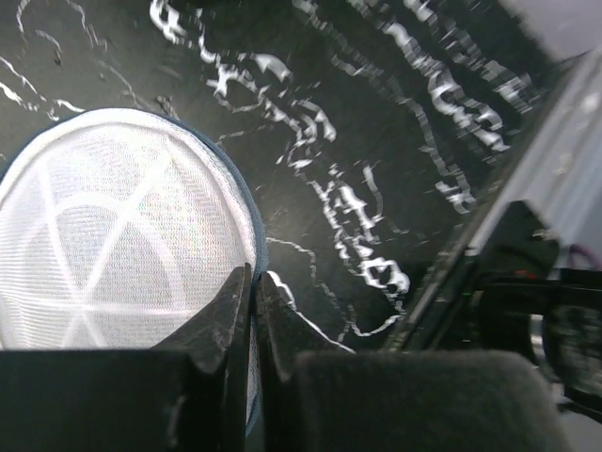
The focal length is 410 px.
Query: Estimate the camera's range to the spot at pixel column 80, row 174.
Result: About 0.156 m.
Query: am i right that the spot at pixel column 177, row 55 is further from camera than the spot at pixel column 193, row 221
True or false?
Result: True.
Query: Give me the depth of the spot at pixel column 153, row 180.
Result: About 0.153 m.
